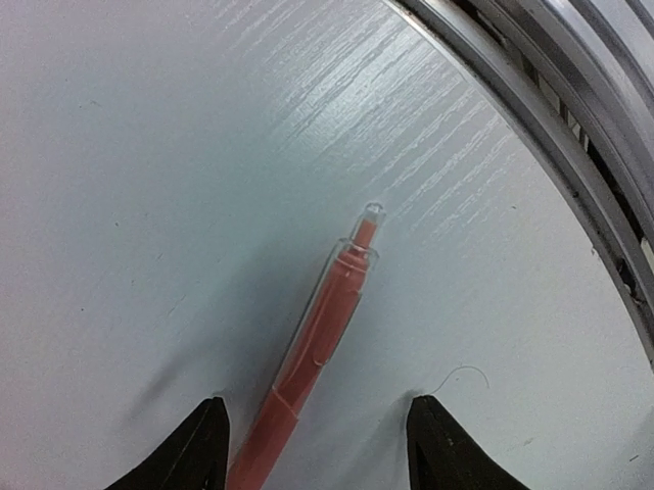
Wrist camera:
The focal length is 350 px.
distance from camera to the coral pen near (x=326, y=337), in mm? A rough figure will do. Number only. 96
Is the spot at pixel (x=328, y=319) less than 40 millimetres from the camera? no
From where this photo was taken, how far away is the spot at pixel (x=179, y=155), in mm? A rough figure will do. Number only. 91
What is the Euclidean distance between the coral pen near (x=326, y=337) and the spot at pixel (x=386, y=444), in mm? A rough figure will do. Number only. 46
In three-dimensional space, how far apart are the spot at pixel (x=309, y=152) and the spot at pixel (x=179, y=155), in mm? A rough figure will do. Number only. 37
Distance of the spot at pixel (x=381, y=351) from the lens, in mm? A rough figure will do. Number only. 97
